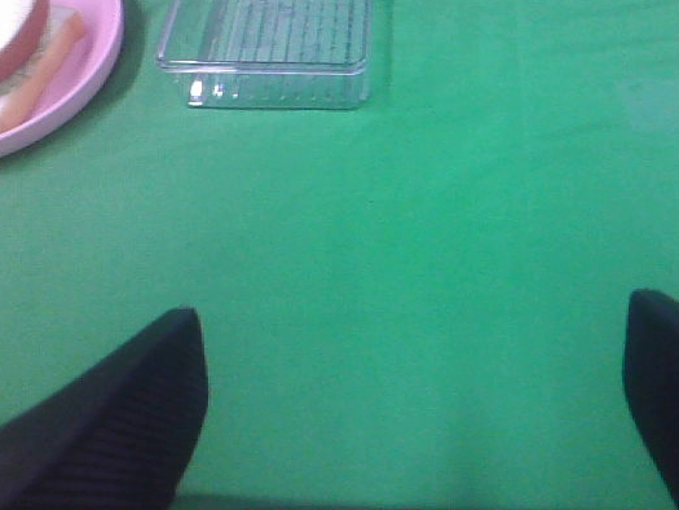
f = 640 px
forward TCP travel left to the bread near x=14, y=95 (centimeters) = 31.1
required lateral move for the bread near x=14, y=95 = left
